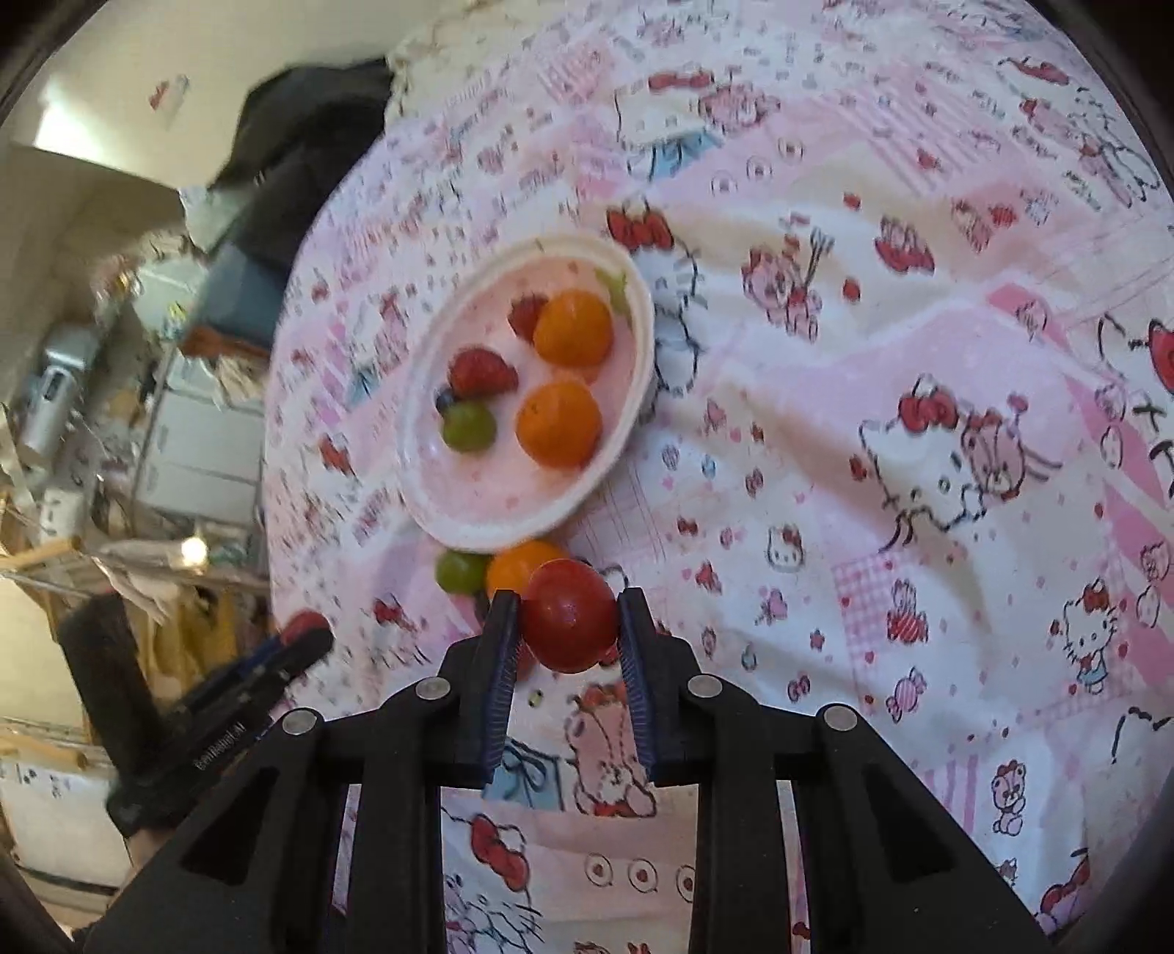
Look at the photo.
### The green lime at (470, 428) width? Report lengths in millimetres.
33 mm

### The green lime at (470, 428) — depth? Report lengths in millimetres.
266 mm

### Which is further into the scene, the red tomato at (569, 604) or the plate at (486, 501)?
the plate

